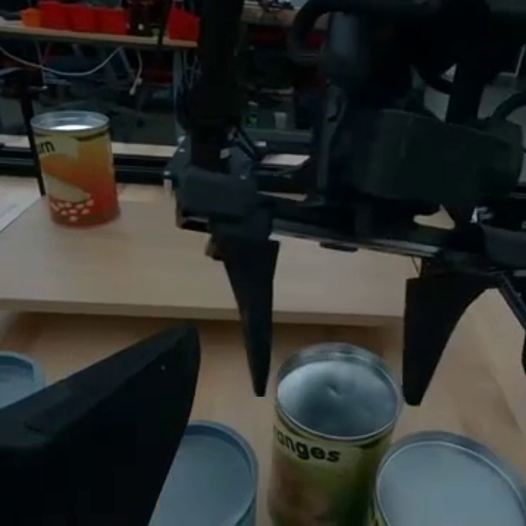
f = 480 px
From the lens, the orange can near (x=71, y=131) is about 42.2 cm away.
